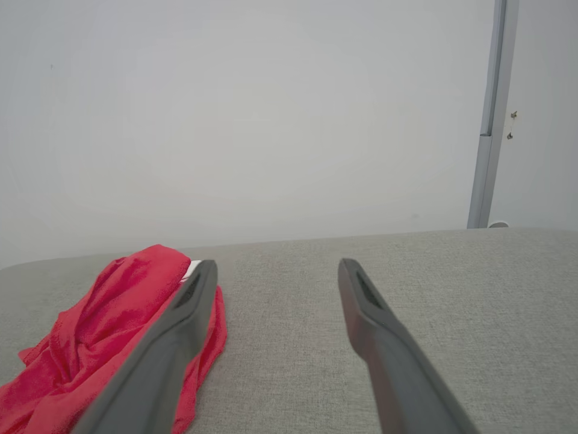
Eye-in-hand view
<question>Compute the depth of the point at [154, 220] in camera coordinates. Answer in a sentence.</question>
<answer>The point at [154, 220] sits 66.2 cm from the camera.</answer>
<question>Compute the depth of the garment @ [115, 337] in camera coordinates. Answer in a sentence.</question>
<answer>The garment @ [115, 337] sits 20.7 cm from the camera.</answer>
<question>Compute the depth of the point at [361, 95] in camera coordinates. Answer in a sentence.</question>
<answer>The point at [361, 95] sits 53.3 cm from the camera.</answer>
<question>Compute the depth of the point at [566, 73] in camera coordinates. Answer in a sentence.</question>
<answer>The point at [566, 73] sits 53.5 cm from the camera.</answer>
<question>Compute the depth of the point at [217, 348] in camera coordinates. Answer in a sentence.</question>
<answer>The point at [217, 348] sits 26.6 cm from the camera.</answer>
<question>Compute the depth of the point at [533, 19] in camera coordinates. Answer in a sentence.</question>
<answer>The point at [533, 19] sits 50.2 cm from the camera.</answer>
